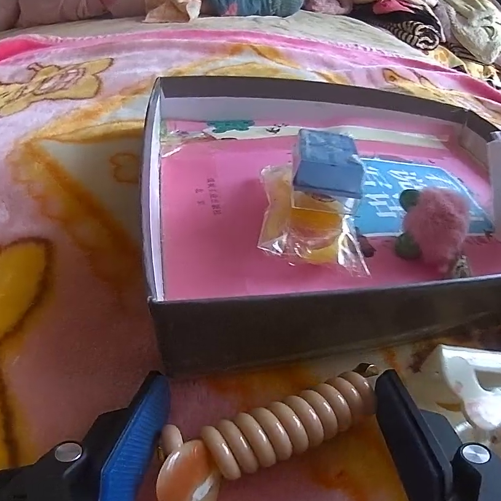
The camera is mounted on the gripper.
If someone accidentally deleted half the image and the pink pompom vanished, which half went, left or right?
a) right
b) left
a)
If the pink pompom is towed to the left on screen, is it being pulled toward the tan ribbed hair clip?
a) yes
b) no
a)
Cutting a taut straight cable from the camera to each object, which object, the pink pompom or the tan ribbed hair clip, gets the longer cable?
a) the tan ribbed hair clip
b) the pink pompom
b)
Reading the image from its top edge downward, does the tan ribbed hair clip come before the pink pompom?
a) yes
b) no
b)
